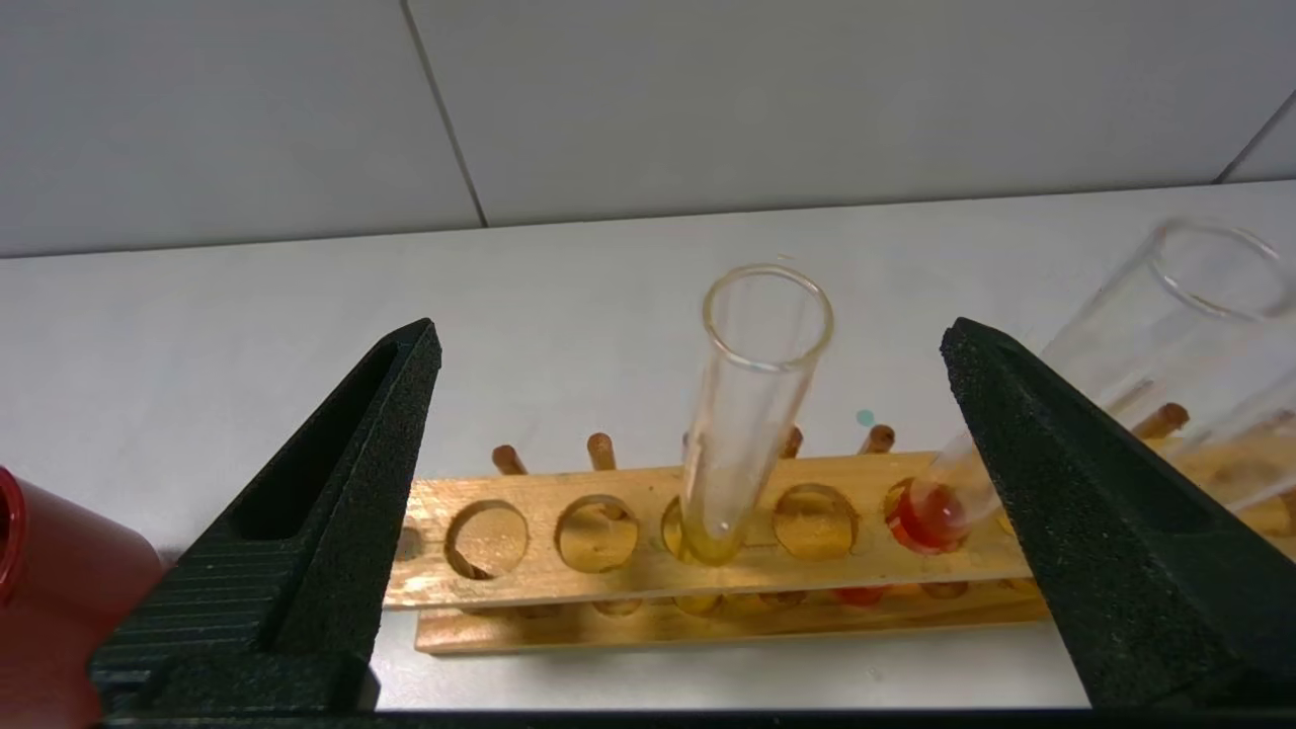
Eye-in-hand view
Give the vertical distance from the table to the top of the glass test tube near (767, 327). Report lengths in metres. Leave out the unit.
0.191

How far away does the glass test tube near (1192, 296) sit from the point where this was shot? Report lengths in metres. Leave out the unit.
0.091

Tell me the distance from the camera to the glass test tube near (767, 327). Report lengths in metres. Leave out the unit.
0.097

